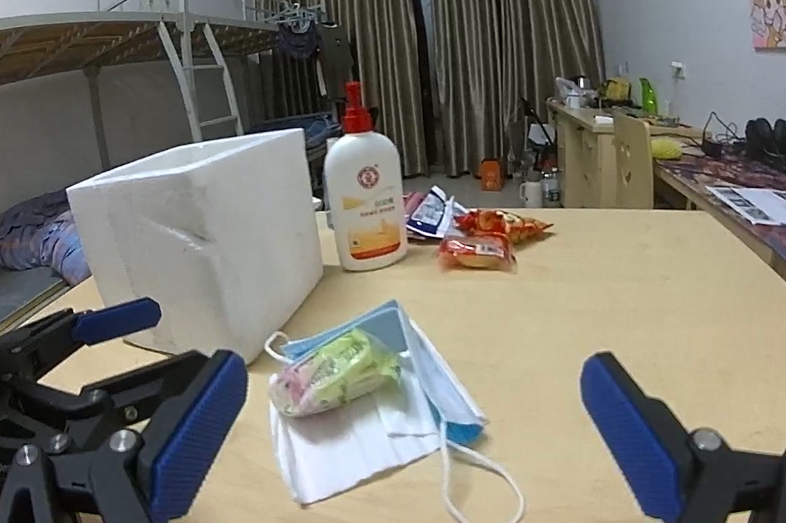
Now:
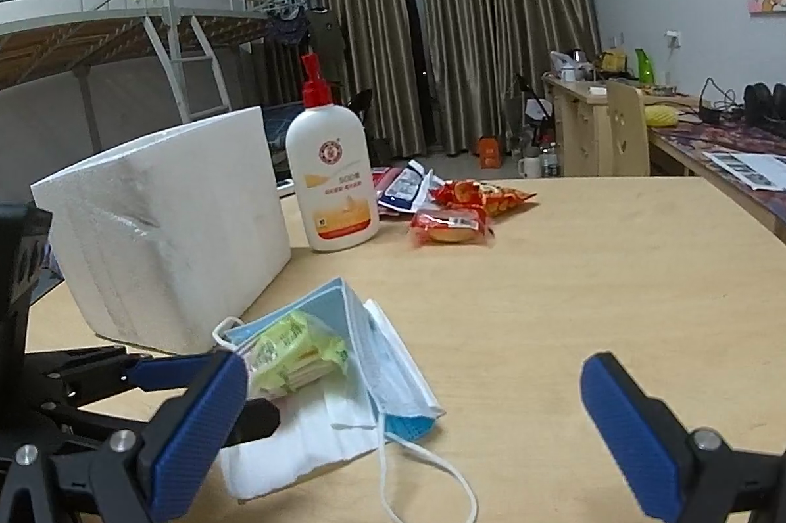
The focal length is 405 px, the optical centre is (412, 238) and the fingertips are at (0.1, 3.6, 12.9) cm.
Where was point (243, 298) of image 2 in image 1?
[283, 313]
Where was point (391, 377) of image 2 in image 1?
[444, 391]
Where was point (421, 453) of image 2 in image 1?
[474, 456]
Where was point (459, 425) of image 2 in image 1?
[502, 433]
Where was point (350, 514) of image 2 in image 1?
[410, 512]
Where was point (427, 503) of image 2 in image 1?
[480, 500]
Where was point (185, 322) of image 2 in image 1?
[231, 334]
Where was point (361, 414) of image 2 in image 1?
[413, 424]
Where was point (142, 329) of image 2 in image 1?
[181, 339]
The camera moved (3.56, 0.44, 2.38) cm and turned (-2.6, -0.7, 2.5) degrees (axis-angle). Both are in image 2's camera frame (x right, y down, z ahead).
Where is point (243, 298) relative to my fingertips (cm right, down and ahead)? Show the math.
Same point in image 1: (283, 313)
Lens distortion: too large to triangulate
Depth by eye ≈ 31.8 cm
Right of the camera ≈ -14.3 cm
Down from the camera ≈ 5.1 cm
From the fingertips = (right, down, depth) - fingertips = (-14.3, 5.1, 31.8) - (0.1, 3.6, 12.9) = (-14.4, 1.5, 18.9) cm
Would the fingertips close on that exact spot? no
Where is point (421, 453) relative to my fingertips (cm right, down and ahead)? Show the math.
Same point in image 1: (474, 456)
Lens distortion: too large to triangulate
Depth by eye ≈ 17.4 cm
Right of the camera ≈ 0.4 cm
Down from the camera ≈ 10.3 cm
From the fingertips = (right, down, depth) - fingertips = (0.4, 10.3, 17.4) - (0.1, 3.6, 12.9) = (0.3, 6.7, 4.5) cm
Would the fingertips close on that exact spot? no
